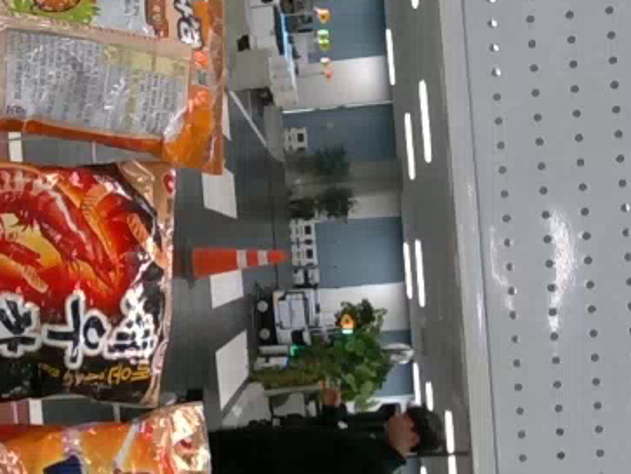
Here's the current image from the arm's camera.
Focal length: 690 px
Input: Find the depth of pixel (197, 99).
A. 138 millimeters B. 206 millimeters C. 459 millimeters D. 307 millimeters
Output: C.
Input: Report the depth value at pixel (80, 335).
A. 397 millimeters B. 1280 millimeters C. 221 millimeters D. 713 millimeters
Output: A.
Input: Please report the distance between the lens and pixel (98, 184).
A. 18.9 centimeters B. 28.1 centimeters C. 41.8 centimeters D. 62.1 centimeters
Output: C.
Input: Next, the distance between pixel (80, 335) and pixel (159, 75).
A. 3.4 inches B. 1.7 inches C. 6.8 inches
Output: C.
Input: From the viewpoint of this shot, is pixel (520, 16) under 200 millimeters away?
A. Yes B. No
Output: B.
